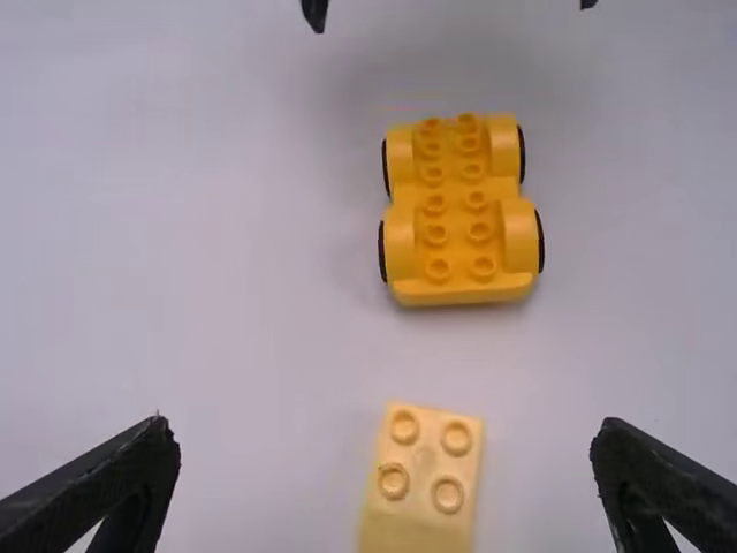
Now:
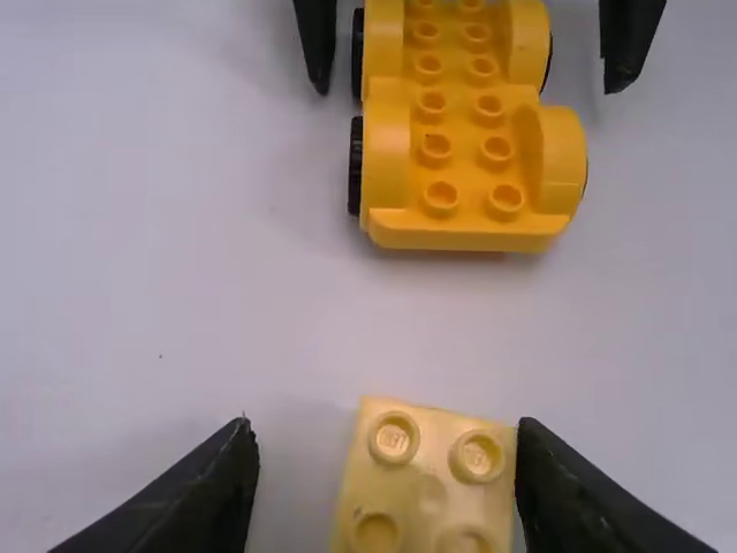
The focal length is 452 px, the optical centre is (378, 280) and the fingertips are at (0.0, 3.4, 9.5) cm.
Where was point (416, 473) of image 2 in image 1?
[418, 446]
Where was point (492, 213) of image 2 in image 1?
[475, 277]
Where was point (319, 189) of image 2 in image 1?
[363, 265]
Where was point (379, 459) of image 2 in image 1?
[395, 438]
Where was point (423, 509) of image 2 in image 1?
[422, 466]
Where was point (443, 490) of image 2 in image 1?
[434, 457]
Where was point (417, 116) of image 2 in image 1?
[424, 213]
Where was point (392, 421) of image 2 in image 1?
[403, 415]
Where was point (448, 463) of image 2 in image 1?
[437, 440]
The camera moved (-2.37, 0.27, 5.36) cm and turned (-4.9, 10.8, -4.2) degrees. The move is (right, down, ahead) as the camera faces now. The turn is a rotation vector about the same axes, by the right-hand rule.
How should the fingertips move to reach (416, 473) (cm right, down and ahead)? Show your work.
In image 1: (418, 446)
Lens distortion: small
Corrected for the turn = (418, 446) rotated by (4.9, -10.8, 4.2) degrees = (322, 403)
Disparity in x = 322 − 416 = -94 px
Pixels from centre = 322 − 378 = -56 px
Depth = (focal length × move right − pixels from centre × move ahead) / disparity = (452 × (-2.37) − (-56) × 5.36) / (-94) = (-1071.24 − (-300.16)) / (-94) = -771.08 / (-94) = 8.2 cm
Right of the camera = (x − centre x) × depth / focal length = (416 − 378) × 8.2 / 452 = 0.7 cm
Down from the camera = (y − centre y) × depth / focal length = (473 − 280) × 8.2 / 452 = 3.5 cm
Offset = (right, down, depth) − fingertips = (0.7, 3.5, 8.2) − (0.0, 3.4, 9.5) = (0.7, 0.1, -1.3) cm
Would closing now pinch that exact spot? yes
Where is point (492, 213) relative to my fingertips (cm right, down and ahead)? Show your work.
In image 1: (475, 277)
Lens distortion: small
Corrected for the turn = (475, 277) rotated by (4.9, -10.8, 4.2) degrees = (390, 243)
Disparity in x = 390 − 492 = -102 px
Pixels from centre = 390 − 378 = 12 px
Depth = (focal length × move right − pixels from centre × move ahead) / disparity = (452 × (-2.37) − 12 × 5.36) / (-102) = (-1071.24 − 64.32) / (-102) = -1135.56 / (-102) = 11.1 cm
Right of the camera = (x − centre x) × depth / focal length = (492 − 378) × 11.1 / 452 = 2.8 cm
Down from the camera = (y − centre y) × depth / focal length = (213 − 280) × 11.1 / 452 = -1.6 cm
Offset = (right, down, depth) − fingertips = (2.8, -1.6, 11.1) − (0.0, 3.4, 9.5) = (2.8, -5.0, 1.6) cm
Would closing now pinch that exact spot? no
